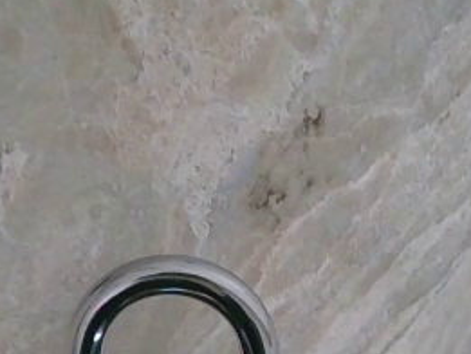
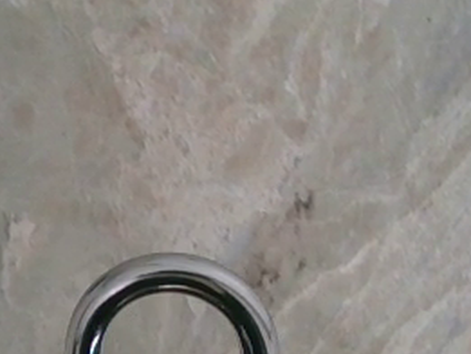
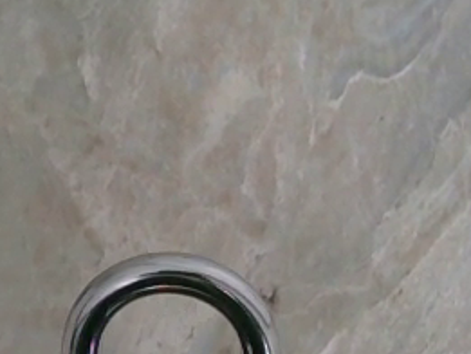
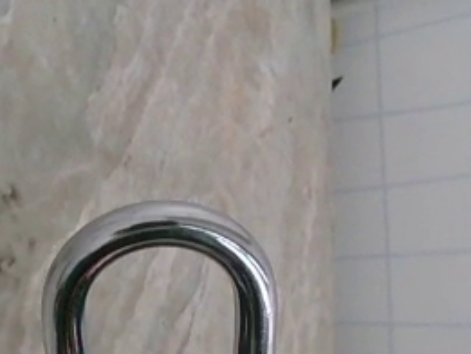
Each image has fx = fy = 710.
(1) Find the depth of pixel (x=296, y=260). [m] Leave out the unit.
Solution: 0.584
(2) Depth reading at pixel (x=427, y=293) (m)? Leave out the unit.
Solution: 0.683
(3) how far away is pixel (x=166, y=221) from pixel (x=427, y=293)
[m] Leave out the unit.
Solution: 0.630
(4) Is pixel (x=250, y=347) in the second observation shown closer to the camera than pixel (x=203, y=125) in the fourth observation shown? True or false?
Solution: True.
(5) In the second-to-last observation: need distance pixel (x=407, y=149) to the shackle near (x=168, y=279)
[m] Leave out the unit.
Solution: 0.273
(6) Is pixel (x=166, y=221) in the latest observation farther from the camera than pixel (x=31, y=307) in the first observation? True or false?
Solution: False.
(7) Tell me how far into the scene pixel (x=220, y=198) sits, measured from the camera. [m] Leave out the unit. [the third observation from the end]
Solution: 0.248
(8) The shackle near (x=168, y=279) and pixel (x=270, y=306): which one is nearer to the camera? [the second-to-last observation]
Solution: shackle near (x=168, y=279)
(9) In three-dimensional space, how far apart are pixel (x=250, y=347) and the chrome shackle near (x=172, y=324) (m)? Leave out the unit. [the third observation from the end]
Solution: 0.154
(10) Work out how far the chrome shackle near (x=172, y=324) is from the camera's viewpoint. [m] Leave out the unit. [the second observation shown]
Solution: 0.244
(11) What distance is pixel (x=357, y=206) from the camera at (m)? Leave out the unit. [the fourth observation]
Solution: 0.739
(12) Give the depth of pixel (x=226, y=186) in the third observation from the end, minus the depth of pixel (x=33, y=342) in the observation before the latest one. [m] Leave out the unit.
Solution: 0.036
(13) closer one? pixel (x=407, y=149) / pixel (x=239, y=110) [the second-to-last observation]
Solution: pixel (x=239, y=110)
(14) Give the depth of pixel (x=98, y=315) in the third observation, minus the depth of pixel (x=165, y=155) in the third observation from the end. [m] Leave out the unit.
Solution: -0.138
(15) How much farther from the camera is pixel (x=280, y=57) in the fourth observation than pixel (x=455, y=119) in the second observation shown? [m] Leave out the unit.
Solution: 0.256
